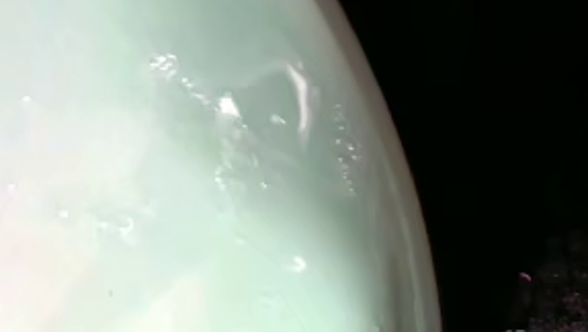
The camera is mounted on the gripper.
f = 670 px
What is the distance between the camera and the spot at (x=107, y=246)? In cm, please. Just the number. 9.6
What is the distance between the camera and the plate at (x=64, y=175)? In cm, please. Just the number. 9.3
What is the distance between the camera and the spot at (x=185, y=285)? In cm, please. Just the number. 9.4
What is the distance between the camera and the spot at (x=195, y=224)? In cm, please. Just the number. 8.9
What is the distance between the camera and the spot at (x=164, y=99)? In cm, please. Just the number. 8.3
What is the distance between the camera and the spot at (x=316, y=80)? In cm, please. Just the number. 7.6
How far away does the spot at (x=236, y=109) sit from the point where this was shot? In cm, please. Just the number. 8.0
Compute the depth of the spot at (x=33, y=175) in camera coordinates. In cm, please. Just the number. 9.5
